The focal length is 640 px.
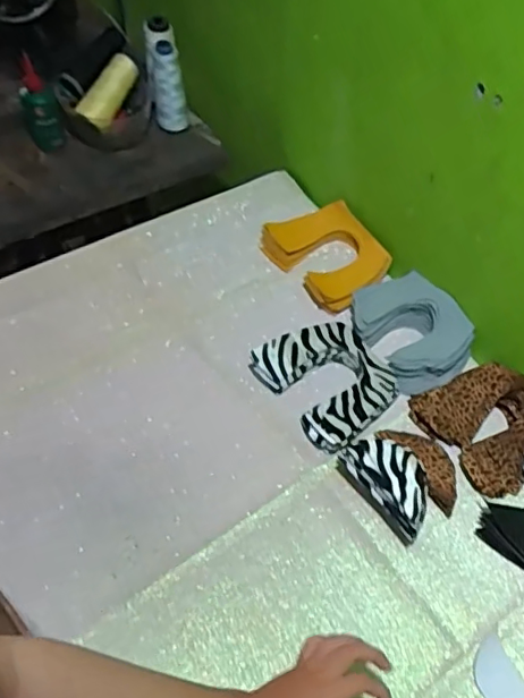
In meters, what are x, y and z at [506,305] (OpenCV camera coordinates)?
(0.301, -0.052, 0.768)

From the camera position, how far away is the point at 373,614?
23.96 inches

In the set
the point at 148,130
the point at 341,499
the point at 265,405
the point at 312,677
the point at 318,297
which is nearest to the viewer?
the point at 312,677

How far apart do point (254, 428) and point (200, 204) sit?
1.226 ft

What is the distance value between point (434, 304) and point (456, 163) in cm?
17.2

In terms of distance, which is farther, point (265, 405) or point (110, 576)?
point (265, 405)

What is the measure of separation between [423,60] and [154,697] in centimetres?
67.5

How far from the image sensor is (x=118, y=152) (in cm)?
104.2

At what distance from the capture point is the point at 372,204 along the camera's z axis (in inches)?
34.87

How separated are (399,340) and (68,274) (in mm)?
413

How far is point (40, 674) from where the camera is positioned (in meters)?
0.418

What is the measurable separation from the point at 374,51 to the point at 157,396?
465 millimetres

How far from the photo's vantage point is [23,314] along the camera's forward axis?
2.711ft

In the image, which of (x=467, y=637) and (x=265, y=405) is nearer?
(x=467, y=637)

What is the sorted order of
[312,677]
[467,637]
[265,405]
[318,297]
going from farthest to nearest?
[318,297]
[265,405]
[467,637]
[312,677]

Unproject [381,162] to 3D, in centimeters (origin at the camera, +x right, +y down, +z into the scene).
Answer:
(15.8, -22.4, 85.2)

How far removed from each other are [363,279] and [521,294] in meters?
0.219

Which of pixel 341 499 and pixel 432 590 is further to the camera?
pixel 341 499

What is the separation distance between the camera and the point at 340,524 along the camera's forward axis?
2.214 ft

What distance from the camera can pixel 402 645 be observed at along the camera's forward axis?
1.932 ft

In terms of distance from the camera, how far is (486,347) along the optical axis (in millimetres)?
815

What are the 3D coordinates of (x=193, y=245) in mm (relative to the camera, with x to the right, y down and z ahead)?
(-80, -126, 937)

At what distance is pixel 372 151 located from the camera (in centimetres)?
86.5
